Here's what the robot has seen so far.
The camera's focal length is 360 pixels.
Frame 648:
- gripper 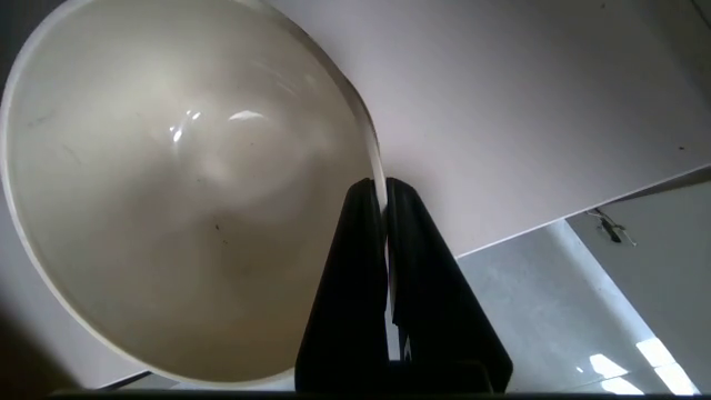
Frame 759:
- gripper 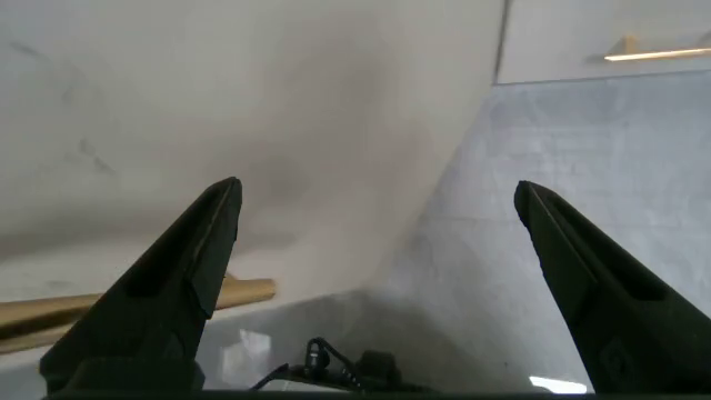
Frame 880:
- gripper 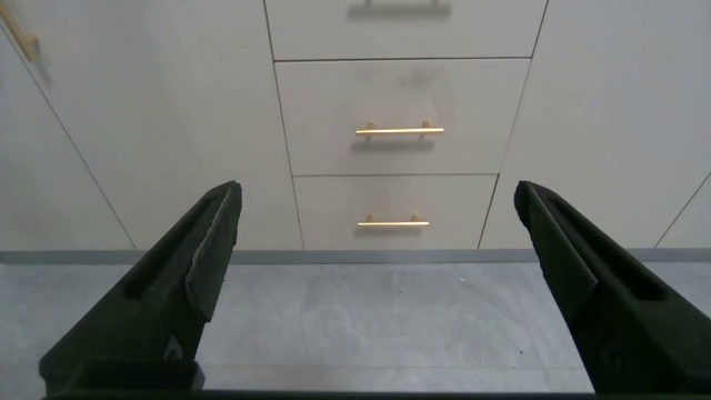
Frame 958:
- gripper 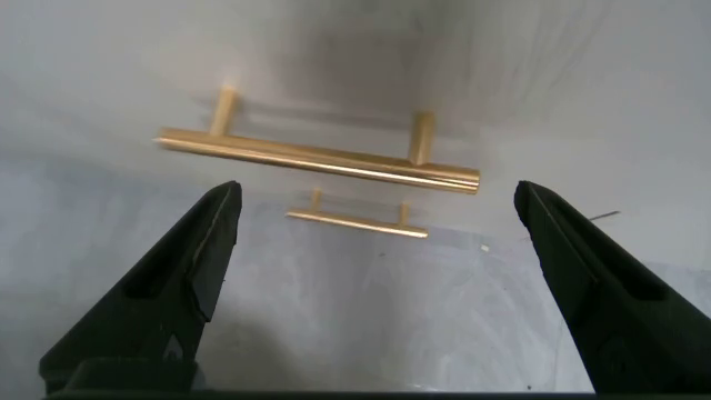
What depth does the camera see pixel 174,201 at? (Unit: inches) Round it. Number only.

24

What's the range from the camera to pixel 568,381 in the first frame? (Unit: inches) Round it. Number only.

20

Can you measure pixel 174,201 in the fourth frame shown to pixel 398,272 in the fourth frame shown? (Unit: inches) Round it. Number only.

16

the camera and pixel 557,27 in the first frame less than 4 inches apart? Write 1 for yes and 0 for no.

0

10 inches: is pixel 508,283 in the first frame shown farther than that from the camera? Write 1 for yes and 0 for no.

1

